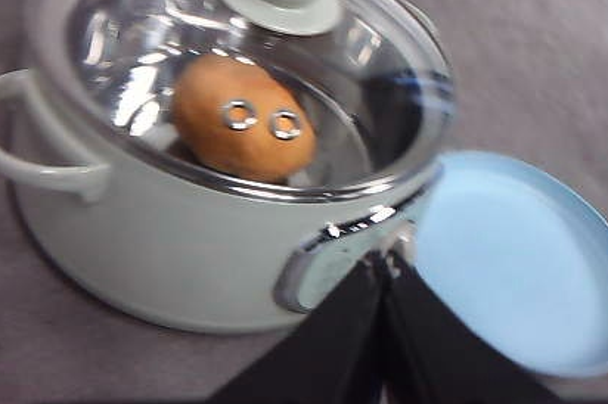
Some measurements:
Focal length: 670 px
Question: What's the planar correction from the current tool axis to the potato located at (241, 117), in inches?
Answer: The in-plane displacement from the gripper axis to the potato located at (241, 117) amounts to 3.1 in left and 2.0 in down.

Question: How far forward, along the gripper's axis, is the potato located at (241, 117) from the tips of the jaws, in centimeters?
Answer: The potato located at (241, 117) lies ahead of the gripper tips, along the gripper axis, by 24.7 cm.

